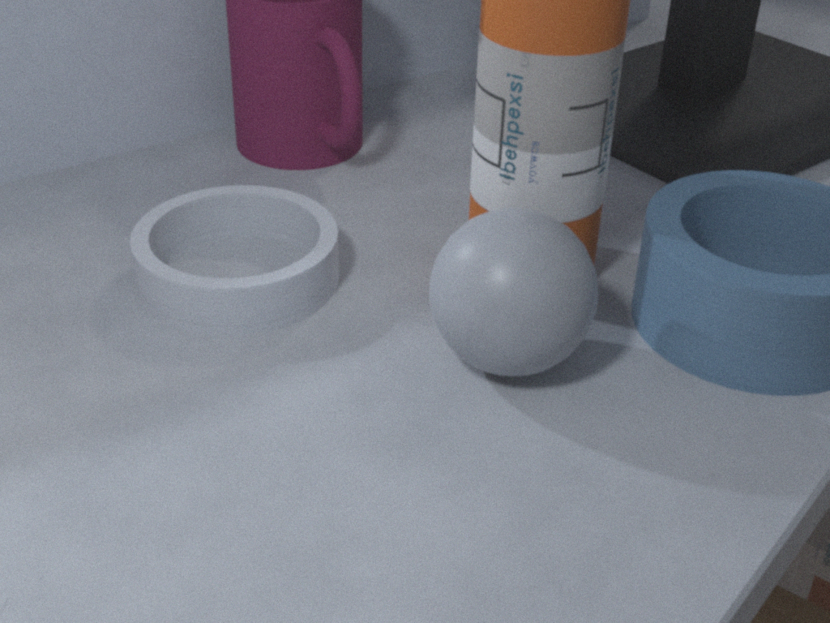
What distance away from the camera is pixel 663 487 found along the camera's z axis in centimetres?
38.8

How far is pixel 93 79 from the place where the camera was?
571 millimetres

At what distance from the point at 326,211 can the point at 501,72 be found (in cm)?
11.2

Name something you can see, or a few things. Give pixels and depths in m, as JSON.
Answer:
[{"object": "mug", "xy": [297, 81], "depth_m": 0.560}]

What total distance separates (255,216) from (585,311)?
18.6 cm

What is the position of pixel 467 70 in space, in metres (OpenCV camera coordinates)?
(0.035, -0.159, 0.715)

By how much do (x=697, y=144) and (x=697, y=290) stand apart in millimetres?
203

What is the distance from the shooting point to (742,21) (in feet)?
2.148

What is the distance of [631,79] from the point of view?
68.1cm

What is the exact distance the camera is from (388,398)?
426 millimetres

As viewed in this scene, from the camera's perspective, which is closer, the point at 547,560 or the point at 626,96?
the point at 547,560

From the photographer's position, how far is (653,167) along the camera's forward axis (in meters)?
0.587

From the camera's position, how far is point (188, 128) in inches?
24.38

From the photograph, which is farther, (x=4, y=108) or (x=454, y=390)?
(x=4, y=108)

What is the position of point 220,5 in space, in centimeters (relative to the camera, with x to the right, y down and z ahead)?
(-10.7, -16.8, 59.5)

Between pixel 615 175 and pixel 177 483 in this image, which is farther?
pixel 615 175

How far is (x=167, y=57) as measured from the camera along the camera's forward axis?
0.590 metres

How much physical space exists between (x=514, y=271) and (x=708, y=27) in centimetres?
31.3
